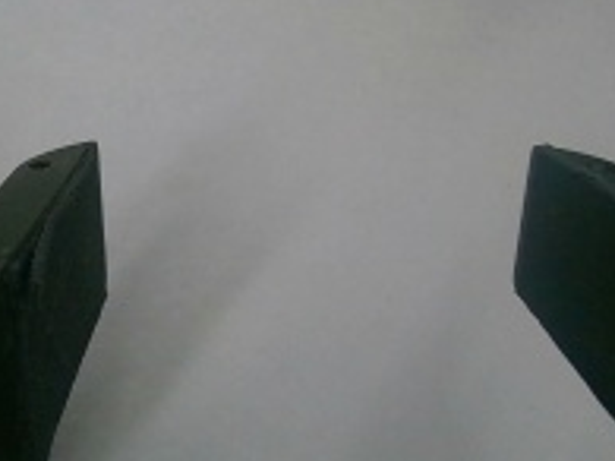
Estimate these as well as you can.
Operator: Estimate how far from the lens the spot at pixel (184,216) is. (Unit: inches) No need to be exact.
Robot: About 6 in from the camera.
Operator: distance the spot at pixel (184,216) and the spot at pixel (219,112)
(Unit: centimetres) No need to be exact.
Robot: Looks like 3 cm.
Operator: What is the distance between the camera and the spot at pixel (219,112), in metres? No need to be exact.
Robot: About 0.16 m.
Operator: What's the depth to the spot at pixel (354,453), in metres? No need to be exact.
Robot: Estimated at 0.15 m.
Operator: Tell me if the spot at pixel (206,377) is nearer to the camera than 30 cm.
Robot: yes
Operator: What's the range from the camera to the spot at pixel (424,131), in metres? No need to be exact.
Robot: Depth: 0.19 m.
